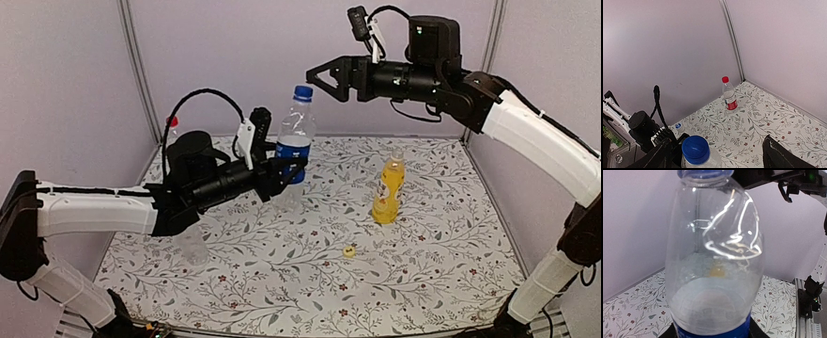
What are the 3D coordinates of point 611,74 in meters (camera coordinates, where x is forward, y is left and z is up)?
(0.486, 0.574, 0.046)

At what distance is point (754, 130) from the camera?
53.2cm

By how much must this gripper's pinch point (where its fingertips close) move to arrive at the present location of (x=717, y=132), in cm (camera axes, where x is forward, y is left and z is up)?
(49.7, -0.7, -20.5)

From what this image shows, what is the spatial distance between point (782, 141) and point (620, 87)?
87.9 centimetres

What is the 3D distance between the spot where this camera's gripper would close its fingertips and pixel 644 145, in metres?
0.262

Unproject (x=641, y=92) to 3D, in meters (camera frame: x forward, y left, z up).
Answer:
(0.611, 0.436, -0.054)

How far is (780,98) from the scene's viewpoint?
2.080ft

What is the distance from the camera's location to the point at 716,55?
0.768 metres

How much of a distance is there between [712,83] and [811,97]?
62.4cm

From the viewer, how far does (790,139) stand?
16.44 inches

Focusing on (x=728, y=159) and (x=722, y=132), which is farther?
(x=722, y=132)

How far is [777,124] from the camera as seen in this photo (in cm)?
50.8

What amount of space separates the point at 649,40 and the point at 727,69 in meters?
0.550

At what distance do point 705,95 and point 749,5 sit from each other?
0.635 meters

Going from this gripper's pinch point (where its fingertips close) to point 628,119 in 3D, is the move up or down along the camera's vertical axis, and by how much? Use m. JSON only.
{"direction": "down", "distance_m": 0.064}

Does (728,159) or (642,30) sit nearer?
(728,159)

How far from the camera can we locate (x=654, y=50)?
0.572m

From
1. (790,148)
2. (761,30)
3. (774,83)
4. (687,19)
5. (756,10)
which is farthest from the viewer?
(774,83)

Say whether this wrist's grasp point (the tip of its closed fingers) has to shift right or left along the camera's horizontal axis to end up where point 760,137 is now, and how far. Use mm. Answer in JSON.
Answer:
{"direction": "right", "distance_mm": 206}

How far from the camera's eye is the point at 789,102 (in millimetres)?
584

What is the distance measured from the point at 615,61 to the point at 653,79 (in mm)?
249

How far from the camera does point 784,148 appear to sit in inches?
2.60

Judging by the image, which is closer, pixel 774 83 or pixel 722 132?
pixel 722 132

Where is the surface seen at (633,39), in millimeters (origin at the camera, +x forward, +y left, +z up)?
(491, 430, 232)

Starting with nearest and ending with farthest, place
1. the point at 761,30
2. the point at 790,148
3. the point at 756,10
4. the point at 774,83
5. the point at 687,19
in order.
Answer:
the point at 790,148 → the point at 756,10 → the point at 761,30 → the point at 687,19 → the point at 774,83

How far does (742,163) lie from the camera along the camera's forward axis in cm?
41.3

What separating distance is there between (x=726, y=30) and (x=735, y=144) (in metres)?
0.676
